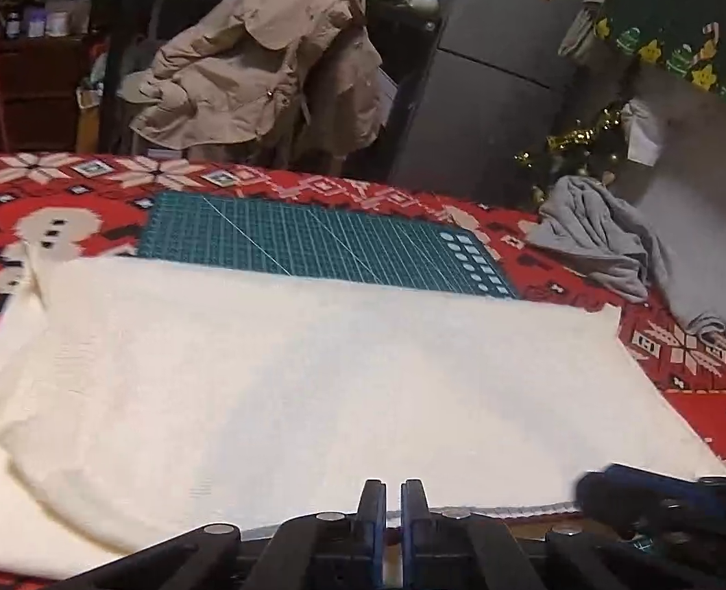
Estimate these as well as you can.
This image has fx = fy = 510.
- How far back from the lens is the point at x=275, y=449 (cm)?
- Close to 20.2 cm.
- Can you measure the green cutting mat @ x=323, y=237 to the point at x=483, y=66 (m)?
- Roughly 1.355 m in a straight line.
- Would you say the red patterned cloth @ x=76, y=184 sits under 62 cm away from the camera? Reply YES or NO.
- YES.
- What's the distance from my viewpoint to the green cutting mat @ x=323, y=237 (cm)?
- Its depth is about 41.1 cm.
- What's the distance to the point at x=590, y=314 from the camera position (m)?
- Estimated at 0.379 m.
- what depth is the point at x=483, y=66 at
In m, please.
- Estimated at 1.498 m.
